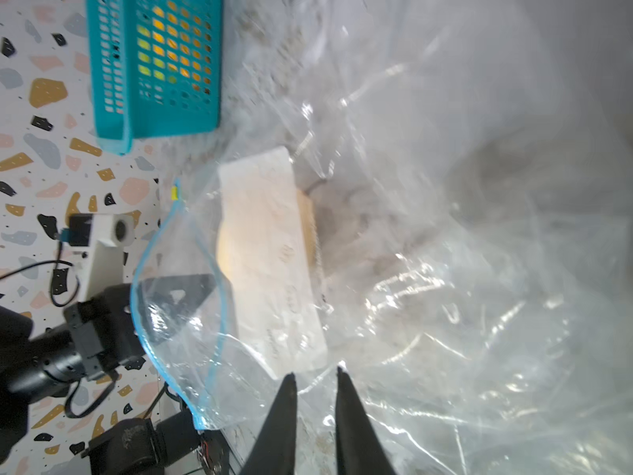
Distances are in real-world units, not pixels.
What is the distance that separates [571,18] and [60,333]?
0.408 meters

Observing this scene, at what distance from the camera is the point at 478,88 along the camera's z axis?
134mm

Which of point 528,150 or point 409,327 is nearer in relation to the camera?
point 528,150

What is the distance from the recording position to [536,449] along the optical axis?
0.129m

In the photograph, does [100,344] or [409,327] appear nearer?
[409,327]

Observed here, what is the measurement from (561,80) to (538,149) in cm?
2.6

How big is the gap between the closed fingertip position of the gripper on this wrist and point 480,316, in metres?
0.099

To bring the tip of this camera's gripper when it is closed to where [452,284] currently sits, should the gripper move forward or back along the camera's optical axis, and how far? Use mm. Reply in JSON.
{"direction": "forward", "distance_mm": 56}

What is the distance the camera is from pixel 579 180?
0.111 meters

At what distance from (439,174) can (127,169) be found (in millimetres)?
664

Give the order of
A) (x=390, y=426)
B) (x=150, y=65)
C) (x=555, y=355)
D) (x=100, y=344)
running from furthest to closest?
(x=150, y=65) > (x=100, y=344) > (x=390, y=426) > (x=555, y=355)

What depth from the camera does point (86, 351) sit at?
0.222 meters

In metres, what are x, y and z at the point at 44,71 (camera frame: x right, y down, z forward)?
(-0.492, -0.281, 0.479)

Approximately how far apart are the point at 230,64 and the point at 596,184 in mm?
335

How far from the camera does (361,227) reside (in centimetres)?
19.3

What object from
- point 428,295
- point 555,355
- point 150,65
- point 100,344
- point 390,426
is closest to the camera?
point 555,355

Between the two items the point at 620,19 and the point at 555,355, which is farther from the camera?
the point at 555,355

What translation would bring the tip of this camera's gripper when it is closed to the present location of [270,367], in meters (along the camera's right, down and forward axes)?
(-0.032, 0.032, 0.085)

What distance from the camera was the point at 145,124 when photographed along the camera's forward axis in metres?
0.265

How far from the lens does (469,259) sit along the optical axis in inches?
5.65

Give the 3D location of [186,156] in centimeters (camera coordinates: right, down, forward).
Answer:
(-20.9, -12.1, 42.9)

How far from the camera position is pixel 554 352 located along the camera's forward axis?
0.398 ft

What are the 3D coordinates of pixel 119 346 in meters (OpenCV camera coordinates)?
(-0.173, 0.089, 0.234)

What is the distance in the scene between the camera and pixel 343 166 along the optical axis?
0.200m

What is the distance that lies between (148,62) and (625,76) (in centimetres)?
33.4

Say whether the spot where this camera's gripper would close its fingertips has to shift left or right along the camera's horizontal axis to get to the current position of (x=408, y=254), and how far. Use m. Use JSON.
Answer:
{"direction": "right", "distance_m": 0.058}

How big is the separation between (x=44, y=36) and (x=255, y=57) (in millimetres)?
494
